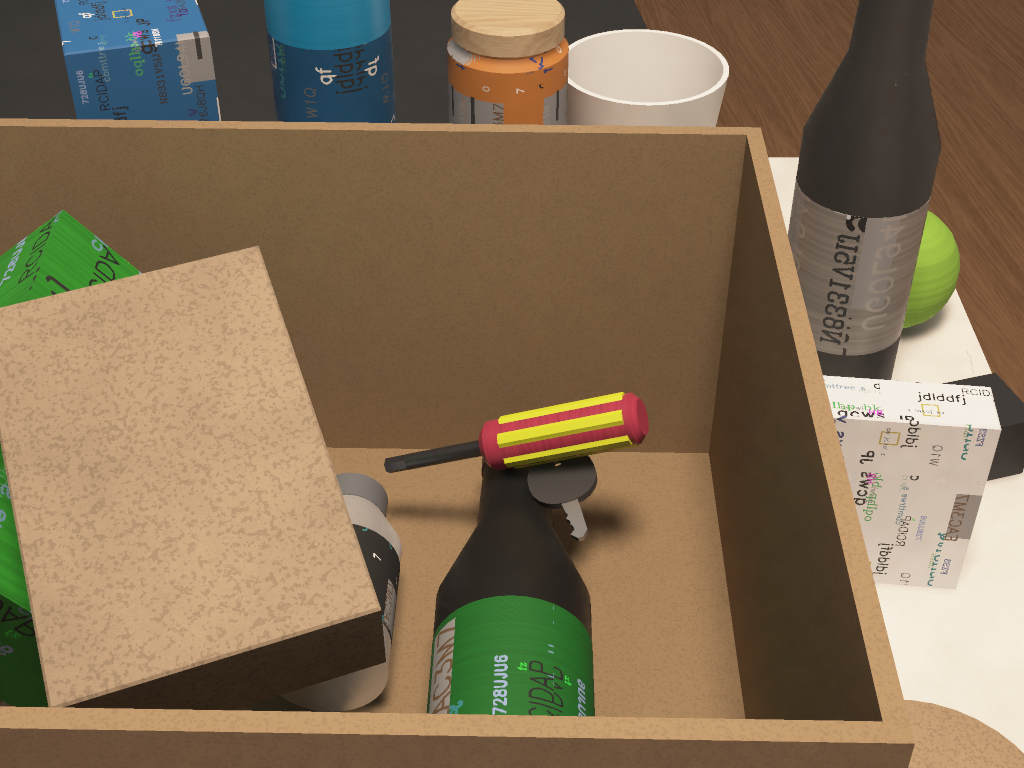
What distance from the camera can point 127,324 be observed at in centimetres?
44.2

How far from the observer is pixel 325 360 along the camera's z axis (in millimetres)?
633

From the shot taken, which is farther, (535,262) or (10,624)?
(535,262)

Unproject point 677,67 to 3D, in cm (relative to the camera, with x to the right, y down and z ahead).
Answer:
(9.3, -17.7, 79.1)

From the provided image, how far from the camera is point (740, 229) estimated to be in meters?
0.572

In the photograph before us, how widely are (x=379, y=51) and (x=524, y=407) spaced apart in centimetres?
22.1

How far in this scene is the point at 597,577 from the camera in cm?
60.0

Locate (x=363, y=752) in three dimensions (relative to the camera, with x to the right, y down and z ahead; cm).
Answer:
(-3.5, 8.7, 33.5)

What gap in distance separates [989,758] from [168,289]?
0.342m

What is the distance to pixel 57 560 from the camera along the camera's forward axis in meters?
0.393

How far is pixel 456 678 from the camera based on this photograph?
488 millimetres

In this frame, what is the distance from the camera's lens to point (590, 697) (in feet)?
1.634

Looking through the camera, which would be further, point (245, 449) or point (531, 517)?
point (531, 517)

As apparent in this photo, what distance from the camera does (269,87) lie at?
3.171 ft

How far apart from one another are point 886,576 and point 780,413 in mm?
157

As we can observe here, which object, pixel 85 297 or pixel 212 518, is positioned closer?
pixel 212 518

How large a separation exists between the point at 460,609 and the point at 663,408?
17.4 centimetres
